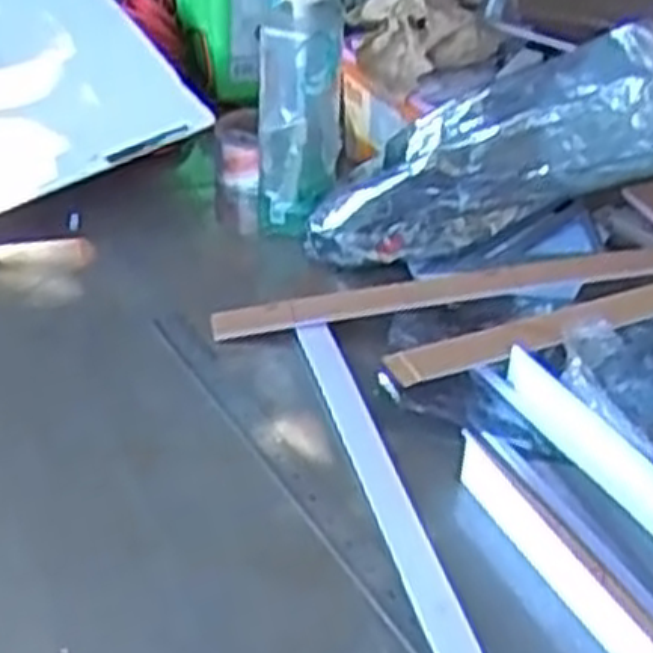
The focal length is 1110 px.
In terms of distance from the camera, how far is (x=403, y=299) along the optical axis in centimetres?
97.8

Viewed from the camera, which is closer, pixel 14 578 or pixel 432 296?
pixel 14 578

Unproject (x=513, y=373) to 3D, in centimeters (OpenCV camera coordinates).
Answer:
(14.9, 3.8, 88.7)

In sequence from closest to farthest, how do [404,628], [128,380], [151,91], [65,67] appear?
[404,628]
[128,380]
[151,91]
[65,67]

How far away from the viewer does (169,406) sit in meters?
0.884

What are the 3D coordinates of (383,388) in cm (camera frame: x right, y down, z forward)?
(4.5, 4.9, 86.8)

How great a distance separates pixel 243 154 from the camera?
116.9cm

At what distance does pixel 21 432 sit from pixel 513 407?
39.0cm

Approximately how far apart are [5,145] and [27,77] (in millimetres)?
165

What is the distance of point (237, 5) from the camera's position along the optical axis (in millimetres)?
1255

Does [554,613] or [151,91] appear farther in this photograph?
[151,91]

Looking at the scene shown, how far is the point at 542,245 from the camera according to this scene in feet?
3.706

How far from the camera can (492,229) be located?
105.0 centimetres

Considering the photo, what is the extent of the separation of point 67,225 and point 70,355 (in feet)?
0.651

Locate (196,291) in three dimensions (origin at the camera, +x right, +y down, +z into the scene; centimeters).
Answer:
(-11.9, -3.2, 101.7)

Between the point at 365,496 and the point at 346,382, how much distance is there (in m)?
0.146

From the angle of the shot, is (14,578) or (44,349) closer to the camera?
(14,578)

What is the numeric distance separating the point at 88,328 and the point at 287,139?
250 mm

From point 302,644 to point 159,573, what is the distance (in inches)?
4.42

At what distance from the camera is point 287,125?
3.333ft

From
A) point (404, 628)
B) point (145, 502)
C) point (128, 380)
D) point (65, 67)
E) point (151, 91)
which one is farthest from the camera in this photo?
point (65, 67)

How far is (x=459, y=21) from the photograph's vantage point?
1.103m

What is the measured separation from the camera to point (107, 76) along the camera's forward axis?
1.186m
